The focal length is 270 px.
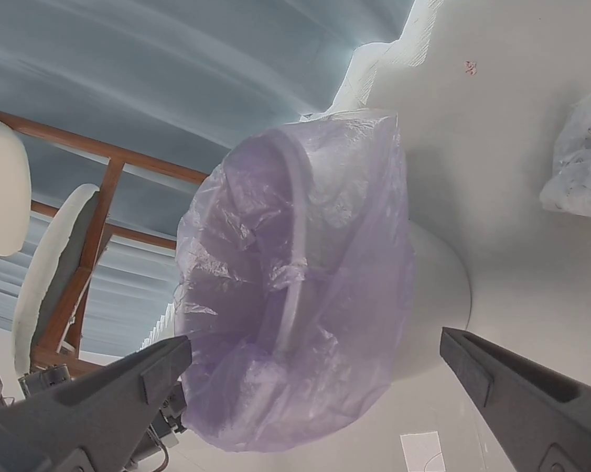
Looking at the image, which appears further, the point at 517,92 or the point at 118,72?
the point at 118,72

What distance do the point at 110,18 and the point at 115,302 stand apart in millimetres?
1398

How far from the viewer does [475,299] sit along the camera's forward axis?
255mm

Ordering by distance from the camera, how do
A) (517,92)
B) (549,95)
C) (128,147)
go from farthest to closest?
(128,147) > (517,92) > (549,95)

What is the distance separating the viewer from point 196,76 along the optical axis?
510 millimetres

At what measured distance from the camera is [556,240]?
7.65 inches

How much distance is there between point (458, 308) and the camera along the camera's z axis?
252 millimetres

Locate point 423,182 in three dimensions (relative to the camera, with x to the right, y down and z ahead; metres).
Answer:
(0.179, -0.073, 0.350)

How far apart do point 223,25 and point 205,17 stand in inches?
1.40

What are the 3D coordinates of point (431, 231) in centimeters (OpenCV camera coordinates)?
(17.4, -0.3, 32.3)

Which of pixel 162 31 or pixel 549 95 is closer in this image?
pixel 549 95

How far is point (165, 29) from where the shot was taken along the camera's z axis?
371mm

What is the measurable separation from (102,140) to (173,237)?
1.191 feet

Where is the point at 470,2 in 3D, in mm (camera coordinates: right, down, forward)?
(305, -408, 315)

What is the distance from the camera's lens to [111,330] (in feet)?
5.53

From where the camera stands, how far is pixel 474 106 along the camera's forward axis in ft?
0.98

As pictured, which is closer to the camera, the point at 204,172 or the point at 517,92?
the point at 517,92

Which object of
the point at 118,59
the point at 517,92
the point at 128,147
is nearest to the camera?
the point at 517,92

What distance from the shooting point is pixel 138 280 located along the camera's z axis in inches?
47.00

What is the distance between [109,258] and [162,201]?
0.45m

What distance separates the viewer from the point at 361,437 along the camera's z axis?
13.24 inches

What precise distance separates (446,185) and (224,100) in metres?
0.49

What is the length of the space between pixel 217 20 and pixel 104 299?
1.48 meters
